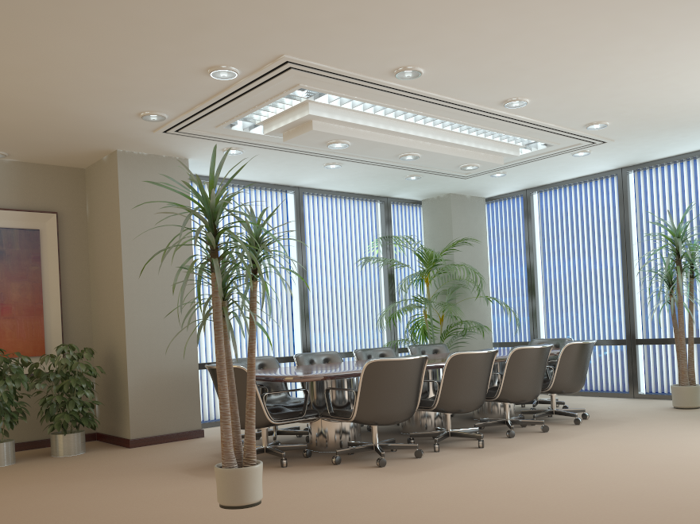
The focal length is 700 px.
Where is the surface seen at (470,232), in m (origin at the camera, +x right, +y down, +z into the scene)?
(1.84, -0.45, 10.70)

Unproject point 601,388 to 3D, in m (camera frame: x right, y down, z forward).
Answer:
(3.49, 1.75, 9.54)

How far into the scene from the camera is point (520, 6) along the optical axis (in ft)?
14.8

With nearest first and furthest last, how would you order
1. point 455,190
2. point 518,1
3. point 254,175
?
point 518,1
point 254,175
point 455,190

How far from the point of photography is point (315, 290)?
31.7 feet

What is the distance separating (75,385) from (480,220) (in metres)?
6.54

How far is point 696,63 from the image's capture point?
5.64 metres

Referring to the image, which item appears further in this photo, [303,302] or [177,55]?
[303,302]

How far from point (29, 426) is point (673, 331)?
25.2 ft

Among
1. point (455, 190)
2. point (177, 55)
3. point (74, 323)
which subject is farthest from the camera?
point (455, 190)

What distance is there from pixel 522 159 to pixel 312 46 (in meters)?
4.29

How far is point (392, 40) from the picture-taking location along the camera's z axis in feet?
16.2

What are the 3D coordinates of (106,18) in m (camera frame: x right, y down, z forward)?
(-1.47, -1.46, 4.41)

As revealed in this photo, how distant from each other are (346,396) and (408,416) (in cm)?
82

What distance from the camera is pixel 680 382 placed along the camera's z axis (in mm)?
7805

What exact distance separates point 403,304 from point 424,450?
15.7ft

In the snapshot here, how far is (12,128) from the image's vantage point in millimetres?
6445

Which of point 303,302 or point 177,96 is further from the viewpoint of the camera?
point 303,302

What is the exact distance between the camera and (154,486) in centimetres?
508

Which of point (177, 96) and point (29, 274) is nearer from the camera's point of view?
point (177, 96)

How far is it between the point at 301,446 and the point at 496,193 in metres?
6.04

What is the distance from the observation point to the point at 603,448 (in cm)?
566

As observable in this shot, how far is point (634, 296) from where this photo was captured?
359 inches
